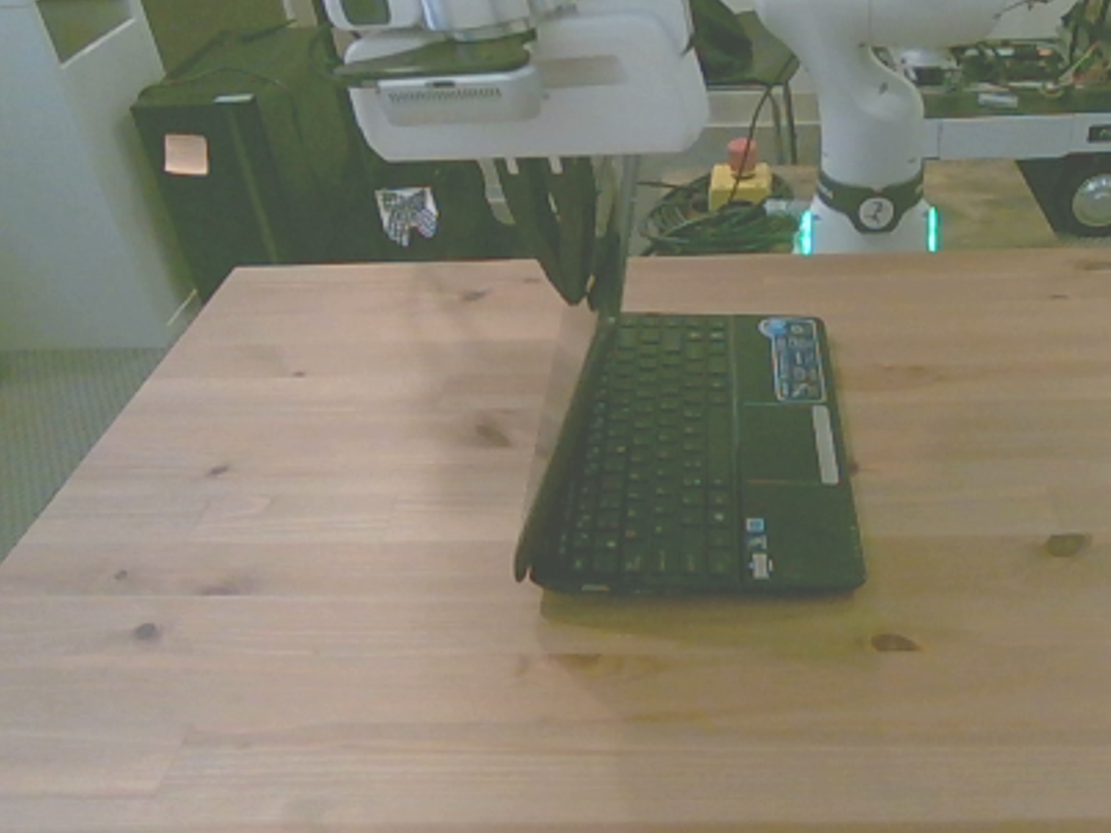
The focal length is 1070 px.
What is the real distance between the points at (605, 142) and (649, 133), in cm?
2.7
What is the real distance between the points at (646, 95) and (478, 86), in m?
0.096
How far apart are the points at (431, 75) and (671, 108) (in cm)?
13.7
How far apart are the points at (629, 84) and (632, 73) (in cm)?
0.6
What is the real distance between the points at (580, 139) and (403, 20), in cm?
10.4
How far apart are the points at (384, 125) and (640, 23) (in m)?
0.172
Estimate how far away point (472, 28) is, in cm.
53.4
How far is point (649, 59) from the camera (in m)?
0.525
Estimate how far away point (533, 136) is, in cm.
57.1
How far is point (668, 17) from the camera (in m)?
0.526
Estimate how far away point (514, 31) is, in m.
0.535
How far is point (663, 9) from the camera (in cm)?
52.4
